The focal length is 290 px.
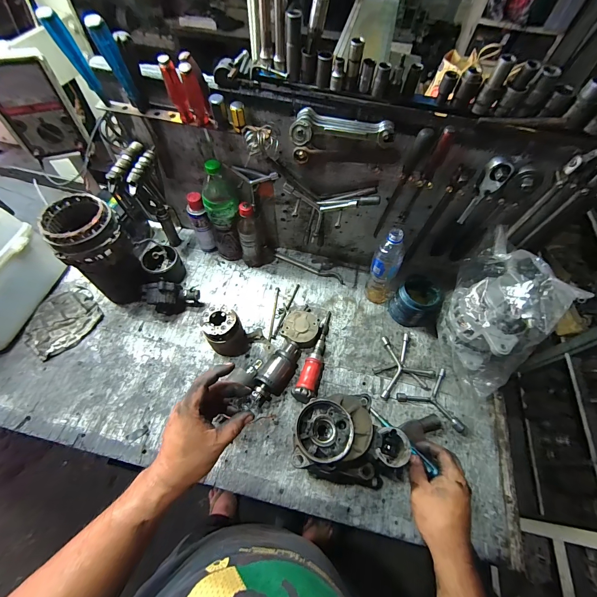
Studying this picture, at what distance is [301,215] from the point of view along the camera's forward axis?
702 mm

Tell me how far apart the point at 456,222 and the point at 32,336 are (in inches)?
37.67

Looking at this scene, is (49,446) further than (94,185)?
Yes

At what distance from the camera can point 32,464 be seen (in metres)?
1.24

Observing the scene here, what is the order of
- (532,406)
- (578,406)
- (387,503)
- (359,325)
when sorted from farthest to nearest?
(532,406) → (578,406) → (359,325) → (387,503)

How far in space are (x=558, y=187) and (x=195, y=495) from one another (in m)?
1.52

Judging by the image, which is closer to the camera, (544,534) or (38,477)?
(544,534)

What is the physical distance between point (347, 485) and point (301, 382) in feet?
0.68

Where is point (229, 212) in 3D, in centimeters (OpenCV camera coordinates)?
(-15.6, -19.4, 65.8)

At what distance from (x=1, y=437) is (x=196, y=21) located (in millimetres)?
2773

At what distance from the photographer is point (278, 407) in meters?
0.61

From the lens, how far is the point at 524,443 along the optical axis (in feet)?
4.57

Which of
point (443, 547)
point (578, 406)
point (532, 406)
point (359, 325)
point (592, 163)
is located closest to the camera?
point (443, 547)

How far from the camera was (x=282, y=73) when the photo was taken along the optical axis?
451 mm

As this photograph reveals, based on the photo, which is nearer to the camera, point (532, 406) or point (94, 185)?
point (94, 185)

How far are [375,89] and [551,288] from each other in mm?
416

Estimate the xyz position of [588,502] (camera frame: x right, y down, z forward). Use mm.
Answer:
(1083, 762, 1086)

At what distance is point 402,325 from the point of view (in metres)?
0.73

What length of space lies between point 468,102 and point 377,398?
55.1 cm

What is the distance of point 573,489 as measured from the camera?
1.15m

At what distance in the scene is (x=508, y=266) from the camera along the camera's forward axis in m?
0.56

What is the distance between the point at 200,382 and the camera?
378 millimetres

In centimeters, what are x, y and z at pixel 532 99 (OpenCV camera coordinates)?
(32.8, -27.9, 40.8)
